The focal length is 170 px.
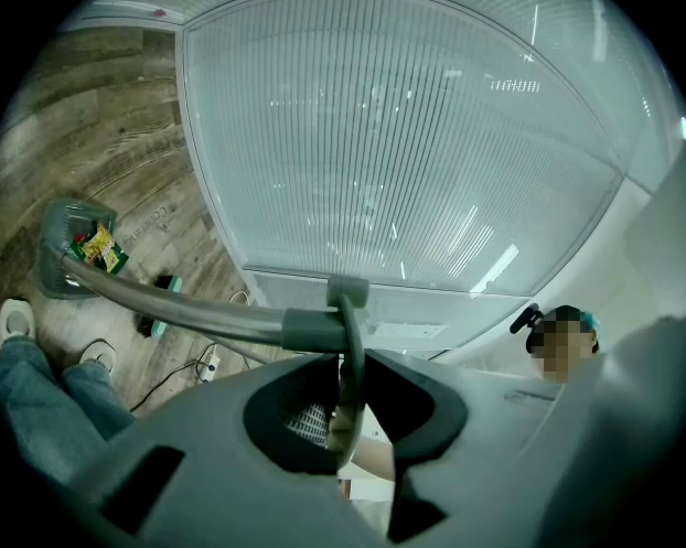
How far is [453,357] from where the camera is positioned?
259.6cm

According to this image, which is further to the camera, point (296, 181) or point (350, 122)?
point (296, 181)

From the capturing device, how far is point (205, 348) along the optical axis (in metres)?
0.68

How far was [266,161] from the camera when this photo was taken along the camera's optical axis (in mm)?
528

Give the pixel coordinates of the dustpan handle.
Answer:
[197,313]

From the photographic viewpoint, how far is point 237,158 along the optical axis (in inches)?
20.06

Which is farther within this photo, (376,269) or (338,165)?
(376,269)

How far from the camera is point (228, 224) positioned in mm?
754

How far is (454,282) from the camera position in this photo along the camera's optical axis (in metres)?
0.97

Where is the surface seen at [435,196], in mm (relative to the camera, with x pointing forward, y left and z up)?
(586, -372, 312)

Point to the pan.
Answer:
(68, 257)

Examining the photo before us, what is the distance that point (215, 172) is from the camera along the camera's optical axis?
21.45 inches

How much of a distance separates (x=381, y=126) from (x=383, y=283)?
0.82 m

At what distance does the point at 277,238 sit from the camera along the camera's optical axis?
0.82 meters

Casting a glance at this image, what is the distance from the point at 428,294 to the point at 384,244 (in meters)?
0.56

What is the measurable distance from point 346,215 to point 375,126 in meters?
0.36

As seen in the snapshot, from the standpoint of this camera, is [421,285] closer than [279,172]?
No

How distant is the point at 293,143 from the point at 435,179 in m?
0.53

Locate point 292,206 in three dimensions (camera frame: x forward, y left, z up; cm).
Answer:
(67.7, 21.8, 29.3)

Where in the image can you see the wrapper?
(98, 245)
